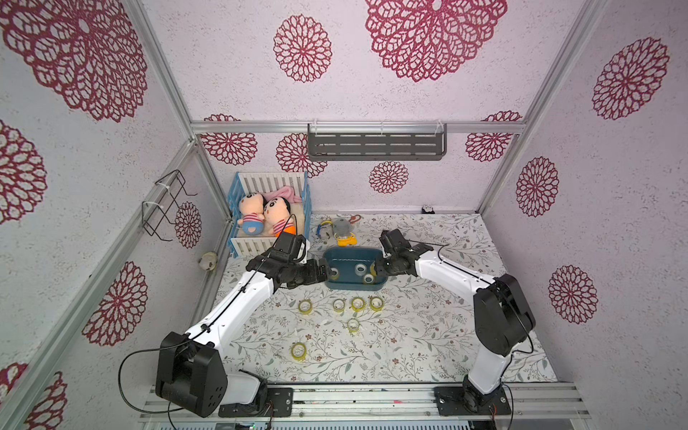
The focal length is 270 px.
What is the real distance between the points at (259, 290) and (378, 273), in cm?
41.1
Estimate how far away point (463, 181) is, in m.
1.16
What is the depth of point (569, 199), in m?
0.80
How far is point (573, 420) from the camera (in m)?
0.73
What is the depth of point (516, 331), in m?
0.50
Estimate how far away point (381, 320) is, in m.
0.92
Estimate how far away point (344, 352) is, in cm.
85.0
